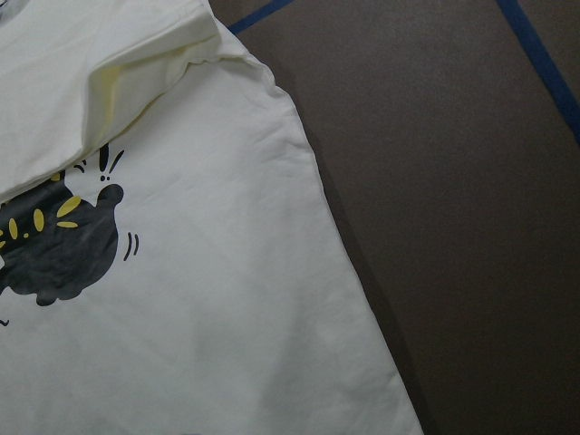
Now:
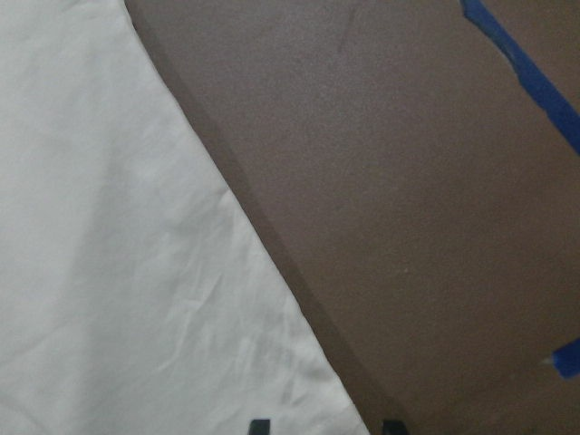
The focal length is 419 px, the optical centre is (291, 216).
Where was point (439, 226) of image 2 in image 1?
out of view
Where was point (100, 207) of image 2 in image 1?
[286, 353]
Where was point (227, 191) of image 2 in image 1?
[395, 375]
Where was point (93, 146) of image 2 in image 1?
[284, 297]
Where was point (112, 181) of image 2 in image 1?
[298, 334]
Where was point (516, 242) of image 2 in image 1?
out of view
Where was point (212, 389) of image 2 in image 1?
out of view
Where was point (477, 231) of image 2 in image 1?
out of view
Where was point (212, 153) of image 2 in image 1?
[384, 332]
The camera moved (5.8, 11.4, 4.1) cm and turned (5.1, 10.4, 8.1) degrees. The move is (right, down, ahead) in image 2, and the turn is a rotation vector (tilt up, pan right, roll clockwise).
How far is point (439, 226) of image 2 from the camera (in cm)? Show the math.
Match in image 1: out of view, so can't triangulate
Depth by eye ~ 17.1 cm
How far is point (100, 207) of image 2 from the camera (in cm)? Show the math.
Match in image 1: (286, 353)
Lens distortion: small
Without the rotation = (286, 353) rotated by (-5.1, -10.4, -8.1) degrees = (231, 403)
Disparity in y = 403 - 207 = 196 px
Pixels from centre = 403 - 216 = 187 px
Depth = (focal length * move down - pixels from centre * move ahead) / disparity = (419 * 11.4 - 187 * 4.1) / 196 = (4776.6 - 766.7) / 196 = 4009.9 / 196 = 20.5 cm
